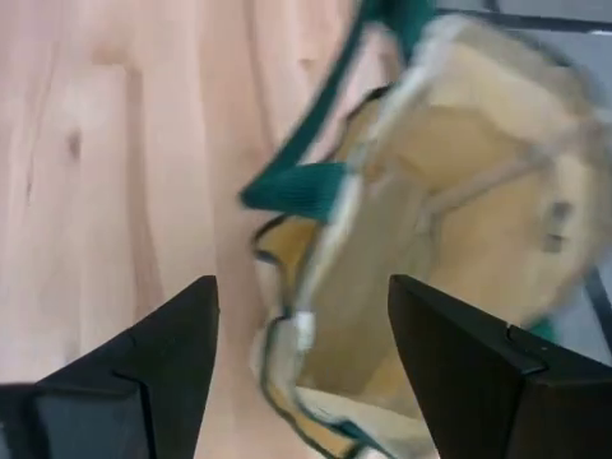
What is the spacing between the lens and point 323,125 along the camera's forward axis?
0.335 meters

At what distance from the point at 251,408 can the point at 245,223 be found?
12.1 centimetres

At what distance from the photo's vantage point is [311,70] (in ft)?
1.144

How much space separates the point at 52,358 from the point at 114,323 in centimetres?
3.9

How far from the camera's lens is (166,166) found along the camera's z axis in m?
0.288

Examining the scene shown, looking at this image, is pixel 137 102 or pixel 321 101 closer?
pixel 137 102

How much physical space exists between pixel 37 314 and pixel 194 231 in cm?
10.7

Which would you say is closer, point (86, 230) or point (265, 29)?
point (86, 230)

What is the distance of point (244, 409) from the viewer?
255mm

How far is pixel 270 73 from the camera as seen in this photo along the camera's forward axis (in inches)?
13.26

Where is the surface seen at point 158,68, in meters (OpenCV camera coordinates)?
(-0.113, -0.124, 0.309)

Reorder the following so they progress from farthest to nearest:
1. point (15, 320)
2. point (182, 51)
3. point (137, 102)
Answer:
point (182, 51), point (137, 102), point (15, 320)

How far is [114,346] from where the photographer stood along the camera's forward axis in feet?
0.219

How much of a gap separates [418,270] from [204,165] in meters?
0.174

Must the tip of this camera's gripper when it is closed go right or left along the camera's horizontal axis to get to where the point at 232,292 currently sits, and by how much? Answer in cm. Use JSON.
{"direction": "left", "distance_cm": 5.1}

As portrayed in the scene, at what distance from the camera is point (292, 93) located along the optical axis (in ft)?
1.104

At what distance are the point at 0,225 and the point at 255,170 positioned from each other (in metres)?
0.171

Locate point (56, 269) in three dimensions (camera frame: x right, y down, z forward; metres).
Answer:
(-0.156, 0.025, 0.248)

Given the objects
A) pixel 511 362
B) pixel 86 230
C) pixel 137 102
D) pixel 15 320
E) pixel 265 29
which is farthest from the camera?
pixel 265 29

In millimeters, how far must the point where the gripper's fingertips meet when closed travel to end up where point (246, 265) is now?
178

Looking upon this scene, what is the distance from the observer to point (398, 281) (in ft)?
0.340

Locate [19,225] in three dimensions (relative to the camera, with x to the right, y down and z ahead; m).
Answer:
(-0.182, -0.003, 0.249)

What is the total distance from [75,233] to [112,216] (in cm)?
2.5

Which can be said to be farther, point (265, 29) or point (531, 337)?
point (265, 29)

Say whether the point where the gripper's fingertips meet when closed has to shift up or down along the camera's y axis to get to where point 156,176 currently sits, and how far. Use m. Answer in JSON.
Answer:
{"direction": "up", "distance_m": 0.055}

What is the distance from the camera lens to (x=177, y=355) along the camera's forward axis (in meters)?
0.070

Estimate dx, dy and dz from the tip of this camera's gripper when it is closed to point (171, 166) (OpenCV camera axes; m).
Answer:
(-0.098, -0.063, 0.179)
